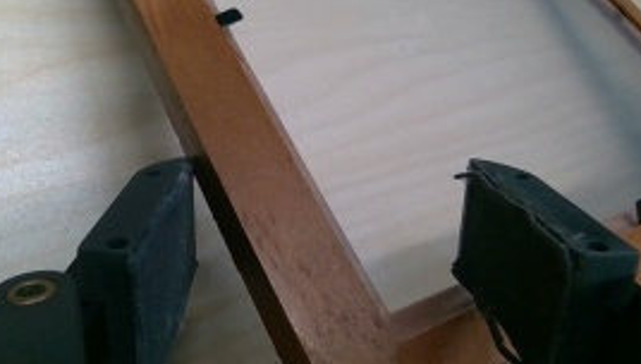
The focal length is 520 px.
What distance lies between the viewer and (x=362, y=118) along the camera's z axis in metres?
0.175

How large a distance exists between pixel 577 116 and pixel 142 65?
0.204 m

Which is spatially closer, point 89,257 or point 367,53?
point 89,257

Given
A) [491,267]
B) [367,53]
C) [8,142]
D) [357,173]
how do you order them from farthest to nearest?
[367,53] > [357,173] > [8,142] > [491,267]

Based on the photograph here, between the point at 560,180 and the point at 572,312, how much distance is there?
0.163m

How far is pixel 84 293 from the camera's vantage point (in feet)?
0.210

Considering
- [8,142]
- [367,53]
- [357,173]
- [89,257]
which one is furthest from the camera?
[367,53]

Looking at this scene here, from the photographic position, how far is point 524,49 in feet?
0.840

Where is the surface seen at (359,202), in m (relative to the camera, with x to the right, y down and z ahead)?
(0.012, 0.006, 0.159)

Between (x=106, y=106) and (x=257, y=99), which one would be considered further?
(x=106, y=106)

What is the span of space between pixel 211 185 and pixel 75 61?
0.218 feet

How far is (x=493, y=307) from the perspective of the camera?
8.9cm

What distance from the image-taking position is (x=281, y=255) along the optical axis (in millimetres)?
89

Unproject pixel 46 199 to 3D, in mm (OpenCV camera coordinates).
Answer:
(-61, 4, 111)

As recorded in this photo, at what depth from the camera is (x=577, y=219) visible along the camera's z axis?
0.256 feet

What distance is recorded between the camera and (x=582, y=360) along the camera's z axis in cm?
7.4

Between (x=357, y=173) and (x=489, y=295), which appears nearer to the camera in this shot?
(x=489, y=295)

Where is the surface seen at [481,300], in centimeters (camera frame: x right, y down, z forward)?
(2.8, 2.1, 9.3)

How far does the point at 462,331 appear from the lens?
8.4 centimetres

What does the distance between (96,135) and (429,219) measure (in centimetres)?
10.4

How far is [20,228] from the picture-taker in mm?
106

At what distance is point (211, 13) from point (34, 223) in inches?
2.39

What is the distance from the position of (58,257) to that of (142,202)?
0.048 meters
